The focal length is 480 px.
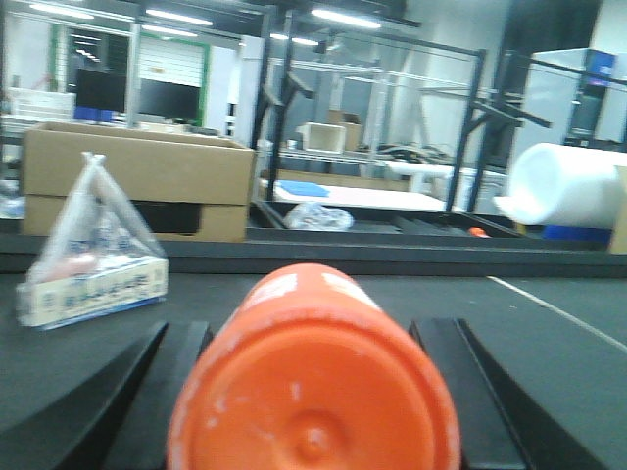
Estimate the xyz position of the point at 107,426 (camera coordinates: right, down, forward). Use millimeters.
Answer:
(-31, 34, 79)

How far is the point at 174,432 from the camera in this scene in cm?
7.8

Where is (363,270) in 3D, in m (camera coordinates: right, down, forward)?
(0.150, 0.138, 1.172)

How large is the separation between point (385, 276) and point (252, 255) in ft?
1.160

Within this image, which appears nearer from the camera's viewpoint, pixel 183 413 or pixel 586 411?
pixel 183 413

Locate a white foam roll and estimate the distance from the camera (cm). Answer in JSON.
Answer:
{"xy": [562, 186], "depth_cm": 179.5}

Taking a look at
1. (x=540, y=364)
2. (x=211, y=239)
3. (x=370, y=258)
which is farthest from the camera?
(x=370, y=258)

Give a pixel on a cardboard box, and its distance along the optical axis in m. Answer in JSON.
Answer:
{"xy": [137, 182], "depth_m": 0.971}

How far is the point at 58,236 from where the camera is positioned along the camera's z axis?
749 millimetres

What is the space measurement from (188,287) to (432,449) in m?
0.950

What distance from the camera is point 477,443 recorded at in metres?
0.076

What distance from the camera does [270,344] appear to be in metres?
0.083

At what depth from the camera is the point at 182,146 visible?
987 mm

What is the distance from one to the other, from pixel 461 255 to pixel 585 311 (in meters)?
0.301

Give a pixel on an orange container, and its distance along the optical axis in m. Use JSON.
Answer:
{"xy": [314, 382], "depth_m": 0.082}

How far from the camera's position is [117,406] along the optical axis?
0.084 meters

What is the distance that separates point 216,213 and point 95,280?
34.2cm

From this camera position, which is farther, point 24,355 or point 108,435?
point 24,355

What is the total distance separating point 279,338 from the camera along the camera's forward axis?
8.3 cm

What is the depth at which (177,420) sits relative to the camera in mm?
79
